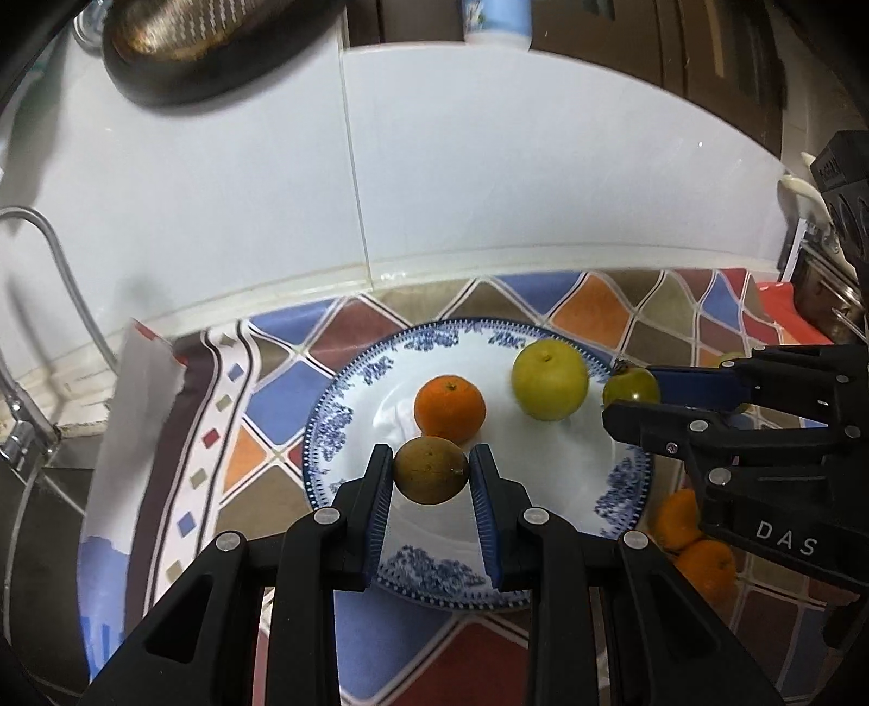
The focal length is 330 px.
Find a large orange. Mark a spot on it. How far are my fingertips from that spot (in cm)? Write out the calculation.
Where the fingertips would meet: at (430, 456), depth ≈ 13.1 cm
Large orange: at (448, 405), depth ≈ 18.4 cm
Forward = object depth − fingertip depth = 18.4 − 13.1 = 5.3 cm
Right of the fingertips ≈ 1.0 cm
Down from the fingertips ≈ -1.4 cm
Straight-line distance = √(forward² + right² + down²) = √(5.3² + 1.0² + (-1.4)²) = 5.6 cm
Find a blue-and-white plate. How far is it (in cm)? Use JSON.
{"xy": [592, 479], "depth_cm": 16.8}
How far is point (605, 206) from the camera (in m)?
0.265
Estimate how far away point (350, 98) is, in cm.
17.8
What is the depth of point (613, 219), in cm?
27.5
